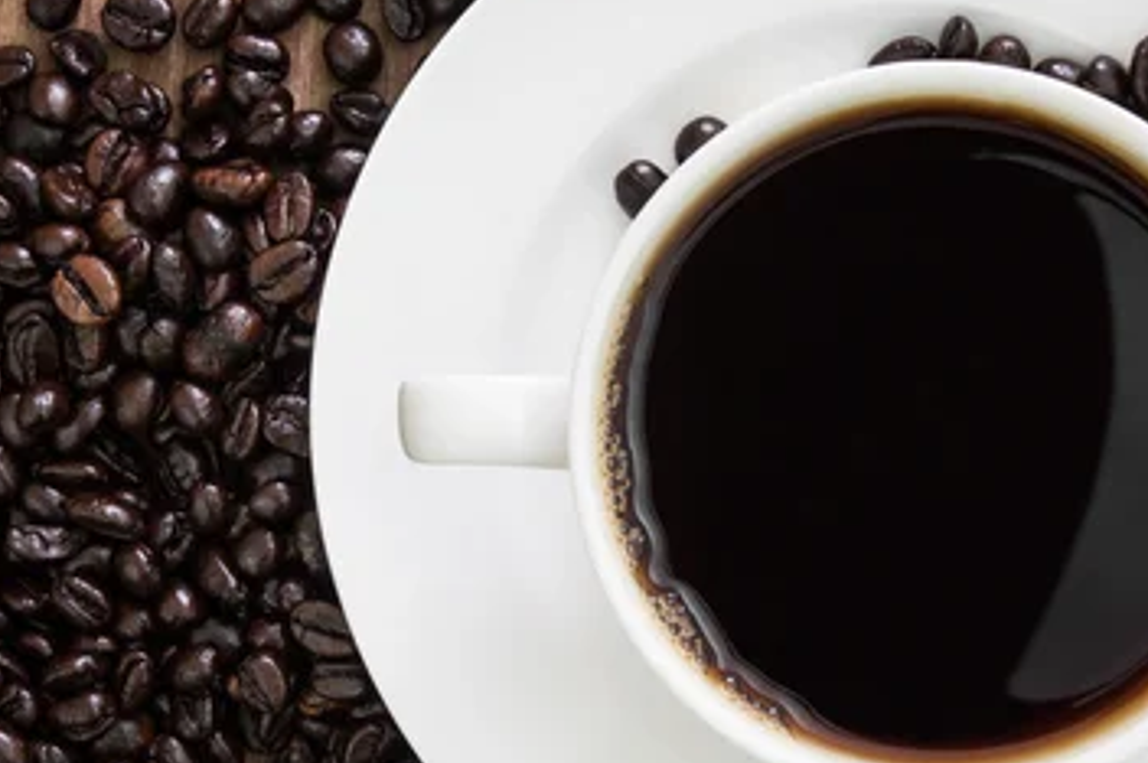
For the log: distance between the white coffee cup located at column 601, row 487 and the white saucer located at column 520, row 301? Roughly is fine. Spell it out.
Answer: four centimetres
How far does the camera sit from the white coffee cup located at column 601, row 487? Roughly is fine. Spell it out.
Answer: thirty-two centimetres
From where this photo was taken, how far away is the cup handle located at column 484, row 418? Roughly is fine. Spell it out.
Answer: thirty-one centimetres
